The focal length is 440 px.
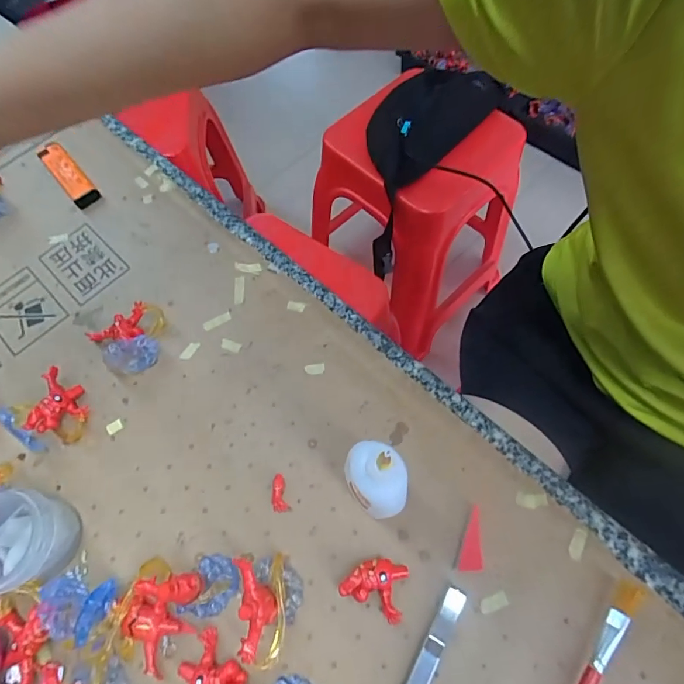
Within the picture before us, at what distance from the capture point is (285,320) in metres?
0.343

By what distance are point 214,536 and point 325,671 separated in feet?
0.334

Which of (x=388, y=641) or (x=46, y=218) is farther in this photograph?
(x=46, y=218)

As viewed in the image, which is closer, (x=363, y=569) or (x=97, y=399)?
(x=363, y=569)

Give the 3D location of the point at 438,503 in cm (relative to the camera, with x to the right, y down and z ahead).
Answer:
(6.3, 10.4, 28.5)

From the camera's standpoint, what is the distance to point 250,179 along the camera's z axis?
1.343 m

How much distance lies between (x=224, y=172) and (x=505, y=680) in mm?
1318

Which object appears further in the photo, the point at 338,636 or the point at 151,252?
the point at 151,252

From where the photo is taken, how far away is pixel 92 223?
39.5cm

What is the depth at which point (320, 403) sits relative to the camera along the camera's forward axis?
0.315 meters

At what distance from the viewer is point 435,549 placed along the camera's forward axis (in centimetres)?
27.4

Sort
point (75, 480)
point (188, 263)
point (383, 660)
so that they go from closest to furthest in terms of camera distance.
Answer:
point (383, 660), point (75, 480), point (188, 263)

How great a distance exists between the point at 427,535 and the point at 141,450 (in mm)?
202

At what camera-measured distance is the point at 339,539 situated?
281 mm

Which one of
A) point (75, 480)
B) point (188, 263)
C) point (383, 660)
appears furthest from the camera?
point (188, 263)

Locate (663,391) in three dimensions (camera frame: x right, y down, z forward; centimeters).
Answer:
(26.7, 4.1, 36.6)

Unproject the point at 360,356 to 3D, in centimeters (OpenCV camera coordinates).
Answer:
(1.4, 1.1, 33.5)

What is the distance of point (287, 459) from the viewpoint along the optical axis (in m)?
0.301

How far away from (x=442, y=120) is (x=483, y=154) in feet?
0.338

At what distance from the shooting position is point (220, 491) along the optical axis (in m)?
0.295

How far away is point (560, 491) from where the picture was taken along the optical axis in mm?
295

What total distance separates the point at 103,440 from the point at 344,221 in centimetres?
97.9

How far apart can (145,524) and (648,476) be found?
0.439 metres
